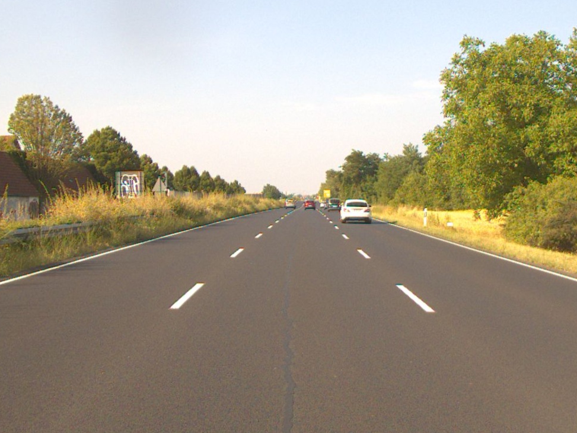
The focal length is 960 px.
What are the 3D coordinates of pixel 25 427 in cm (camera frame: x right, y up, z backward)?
(-172, -131, -634)

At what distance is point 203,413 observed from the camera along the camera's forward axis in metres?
6.72

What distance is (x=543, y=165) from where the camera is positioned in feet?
145

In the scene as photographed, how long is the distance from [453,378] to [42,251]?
15837 mm

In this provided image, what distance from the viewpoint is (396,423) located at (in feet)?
21.1

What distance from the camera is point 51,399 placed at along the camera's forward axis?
725 centimetres

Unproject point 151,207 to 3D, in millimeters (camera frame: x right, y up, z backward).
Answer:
(-6184, 410, -43466)

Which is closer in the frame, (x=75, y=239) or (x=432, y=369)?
(x=432, y=369)

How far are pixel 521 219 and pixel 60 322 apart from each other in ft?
83.8

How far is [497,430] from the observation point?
6231 millimetres

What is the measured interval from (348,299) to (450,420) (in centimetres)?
775

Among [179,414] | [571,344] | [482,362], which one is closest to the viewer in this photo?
[179,414]

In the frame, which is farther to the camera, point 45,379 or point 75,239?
point 75,239

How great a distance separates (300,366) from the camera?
8.59 meters

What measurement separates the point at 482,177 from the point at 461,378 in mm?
33235

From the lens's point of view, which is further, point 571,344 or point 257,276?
point 257,276

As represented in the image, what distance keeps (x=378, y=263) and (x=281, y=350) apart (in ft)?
42.4

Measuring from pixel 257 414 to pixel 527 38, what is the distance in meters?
38.3

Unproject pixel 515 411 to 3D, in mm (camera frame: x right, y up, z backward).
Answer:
(1629, -1335, -6850)

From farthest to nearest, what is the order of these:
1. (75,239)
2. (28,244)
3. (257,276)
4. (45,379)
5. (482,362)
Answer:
(75,239) > (28,244) > (257,276) > (482,362) > (45,379)

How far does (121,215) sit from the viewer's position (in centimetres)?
3399

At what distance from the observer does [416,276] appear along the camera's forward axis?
61.5 ft

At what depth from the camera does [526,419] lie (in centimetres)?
666
